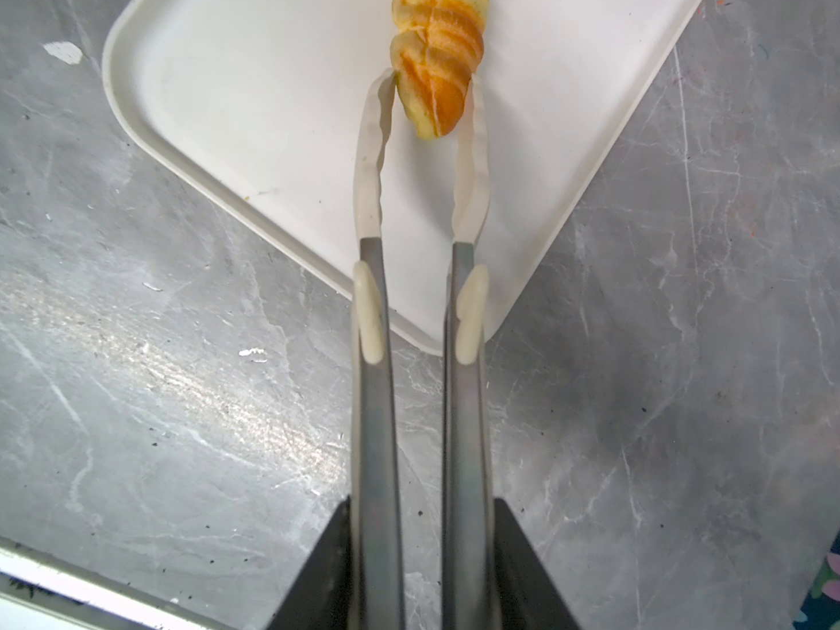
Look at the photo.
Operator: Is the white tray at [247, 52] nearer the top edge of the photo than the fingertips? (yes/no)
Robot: Yes
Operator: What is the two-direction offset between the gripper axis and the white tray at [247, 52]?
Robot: Left 8.1 cm and up 10.3 cm
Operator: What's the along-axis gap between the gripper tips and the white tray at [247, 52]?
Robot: 15.5 cm
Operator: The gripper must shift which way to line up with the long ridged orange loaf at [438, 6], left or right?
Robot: Right
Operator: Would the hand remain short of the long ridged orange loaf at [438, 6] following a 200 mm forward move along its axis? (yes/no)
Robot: No
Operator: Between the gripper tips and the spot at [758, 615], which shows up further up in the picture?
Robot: The gripper tips
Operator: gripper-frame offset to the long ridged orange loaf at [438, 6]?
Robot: Right 1.0 cm, up 11.8 cm and forward 14.2 cm
